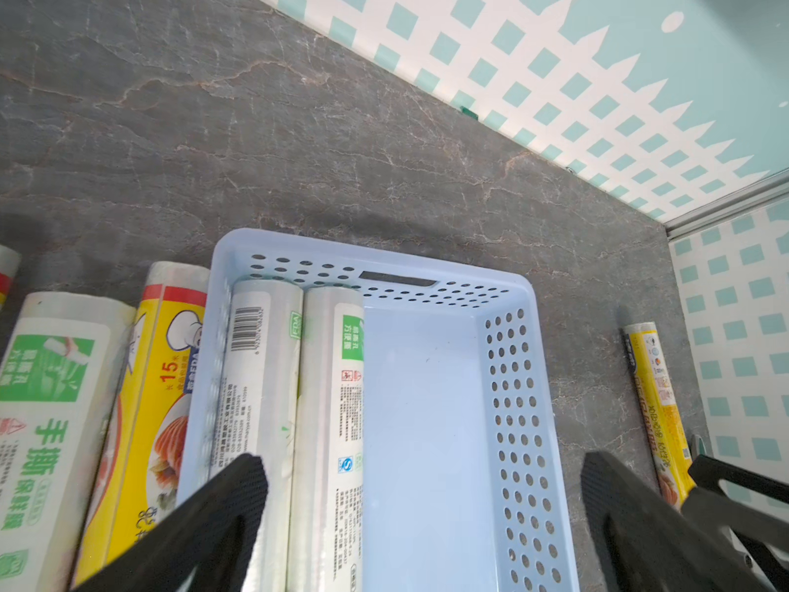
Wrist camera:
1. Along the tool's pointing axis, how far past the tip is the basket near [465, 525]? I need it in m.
0.111
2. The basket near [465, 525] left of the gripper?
nope
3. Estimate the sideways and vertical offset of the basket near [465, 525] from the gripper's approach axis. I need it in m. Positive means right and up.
(0.042, -0.222)
